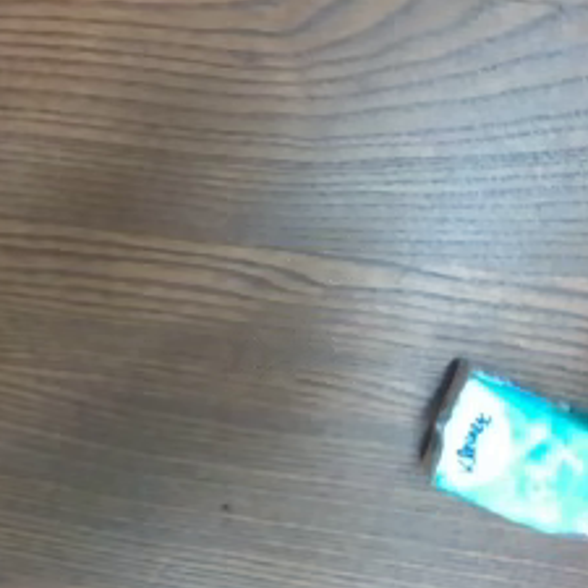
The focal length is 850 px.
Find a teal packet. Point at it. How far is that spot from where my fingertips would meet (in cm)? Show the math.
Where the fingertips would meet: pixel (222, 496), depth ~ 9.5 cm
Teal packet: pixel (531, 458), depth ~ 34.3 cm
Ahead = object depth - fingertip depth = 34.3 - 9.5 = 24.8 cm
Right of the fingertips ~ 12.3 cm
Down from the fingertips ~ 7.3 cm
Straight-line distance = sqrt(ahead**2 + right**2 + down**2) = sqrt(24.8**2 + 12.3**2 + 7.3**2) = 28.6 cm
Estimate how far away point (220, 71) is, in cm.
38.6
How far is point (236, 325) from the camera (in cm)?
38.2
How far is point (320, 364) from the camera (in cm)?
37.9
